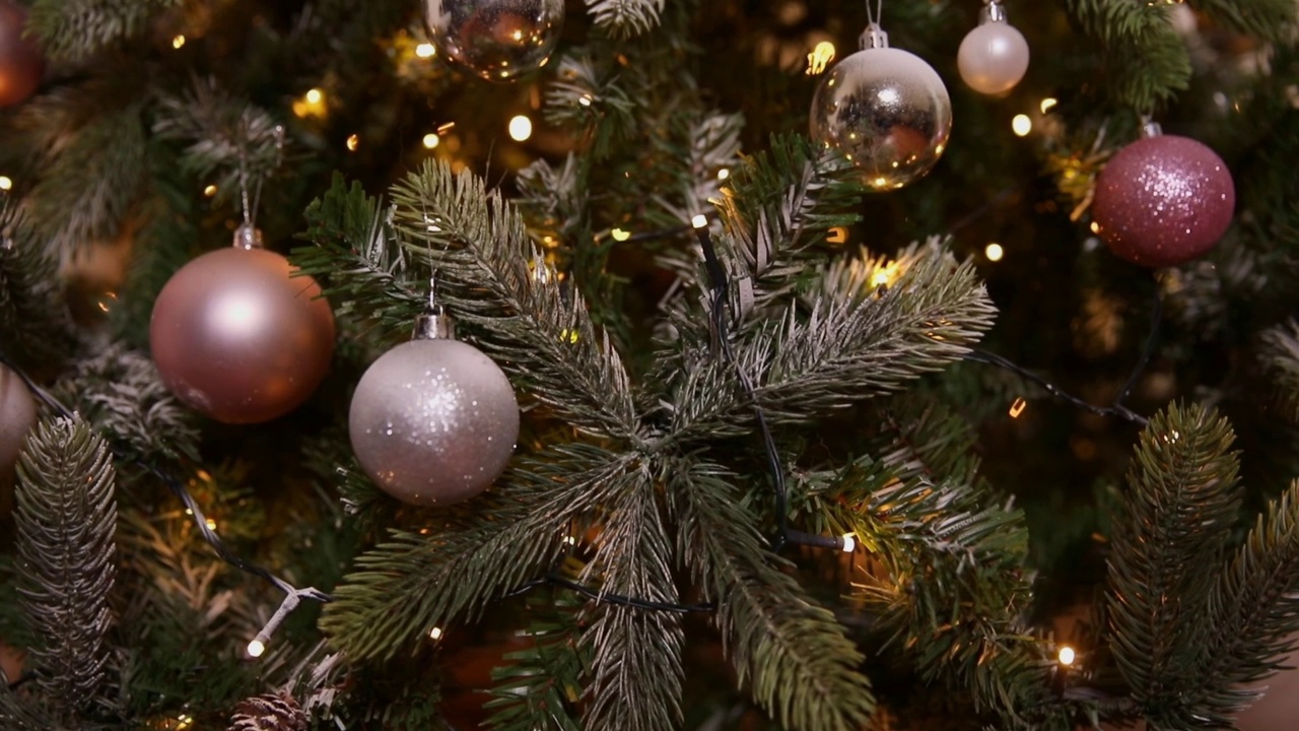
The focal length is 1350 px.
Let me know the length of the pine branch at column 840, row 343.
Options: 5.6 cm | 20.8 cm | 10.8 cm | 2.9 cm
10.8 cm
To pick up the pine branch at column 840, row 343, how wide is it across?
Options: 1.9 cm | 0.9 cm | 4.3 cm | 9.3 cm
4.3 cm
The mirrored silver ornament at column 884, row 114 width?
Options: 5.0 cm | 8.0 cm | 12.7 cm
5.0 cm
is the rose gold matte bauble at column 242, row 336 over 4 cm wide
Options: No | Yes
Yes
